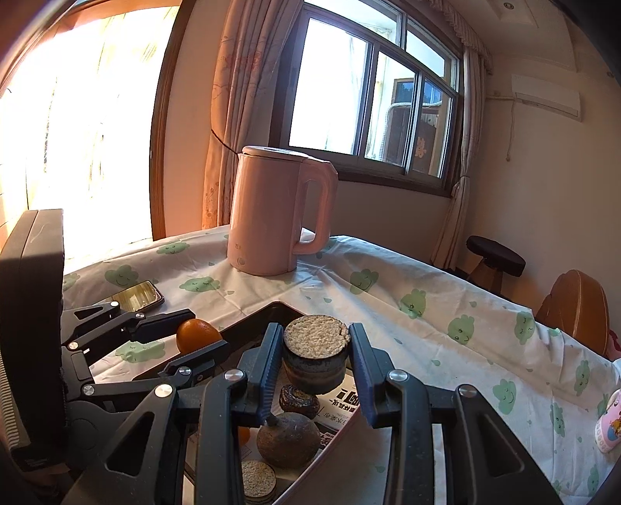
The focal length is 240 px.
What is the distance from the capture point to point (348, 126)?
126.4 centimetres

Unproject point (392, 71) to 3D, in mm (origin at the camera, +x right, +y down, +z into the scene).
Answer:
(571, -1400, 1203)

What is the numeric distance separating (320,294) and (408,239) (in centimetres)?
171.4

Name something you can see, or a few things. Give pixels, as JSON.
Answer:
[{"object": "pink cup", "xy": [609, 427]}]

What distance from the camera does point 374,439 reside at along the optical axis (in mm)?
173

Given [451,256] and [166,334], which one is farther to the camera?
[451,256]

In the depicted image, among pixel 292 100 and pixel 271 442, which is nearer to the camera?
pixel 271 442

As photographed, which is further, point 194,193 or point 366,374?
point 194,193

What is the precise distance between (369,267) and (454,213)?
201.2cm

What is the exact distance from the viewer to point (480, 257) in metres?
1.928

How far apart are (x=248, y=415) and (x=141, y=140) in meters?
1.111

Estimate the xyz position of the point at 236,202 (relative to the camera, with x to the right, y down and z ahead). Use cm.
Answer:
(-13.1, -11.1, 38.2)

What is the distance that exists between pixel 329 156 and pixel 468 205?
1.565 metres

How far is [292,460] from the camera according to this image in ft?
0.414

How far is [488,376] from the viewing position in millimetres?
240

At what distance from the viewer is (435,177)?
6.080 ft

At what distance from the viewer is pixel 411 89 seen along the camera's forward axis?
1348 millimetres

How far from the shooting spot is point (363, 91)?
3.803 feet
